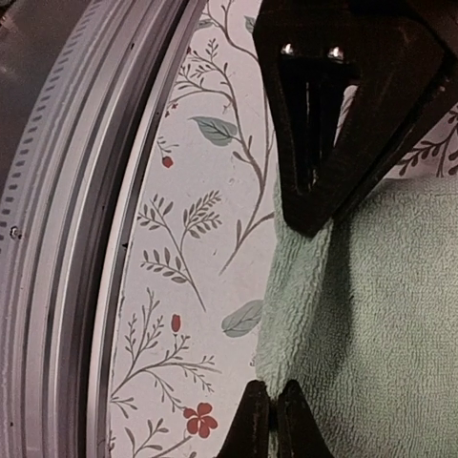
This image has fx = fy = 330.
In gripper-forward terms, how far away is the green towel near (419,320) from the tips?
2.4 centimeters in the pointing direction.

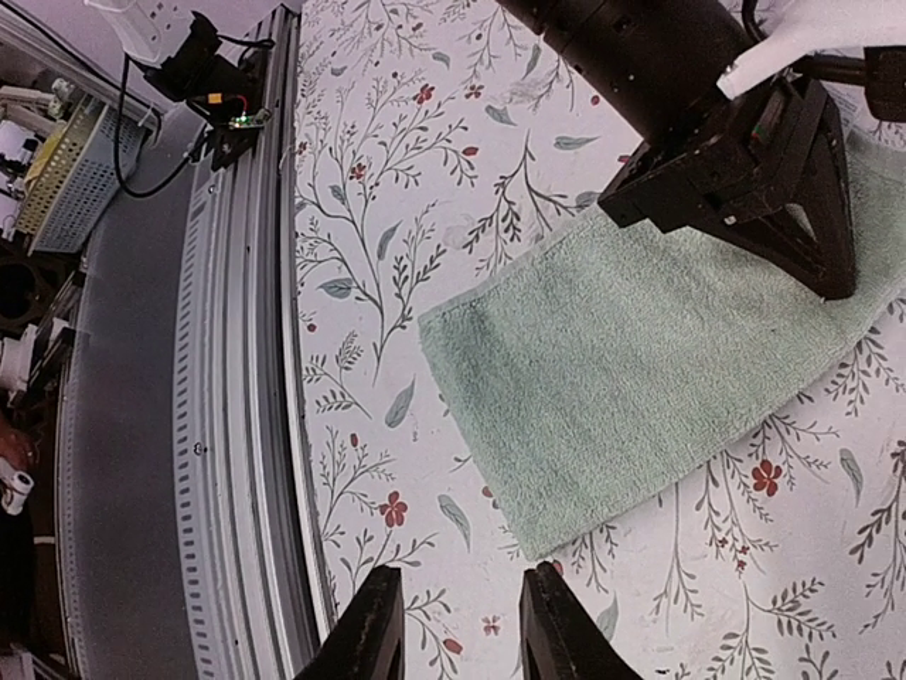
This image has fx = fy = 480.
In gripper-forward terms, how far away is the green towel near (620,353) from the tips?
11.5 centimeters in the pointing direction.

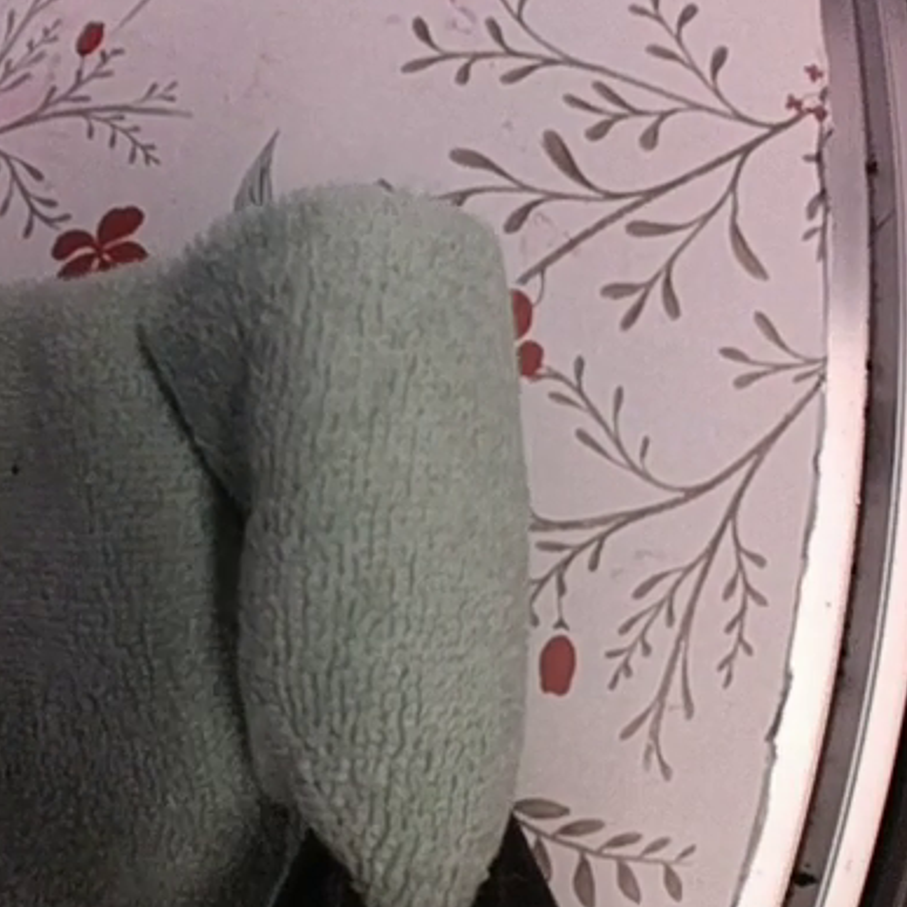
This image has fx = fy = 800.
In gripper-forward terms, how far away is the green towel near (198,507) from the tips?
2.5 centimeters in the pointing direction.

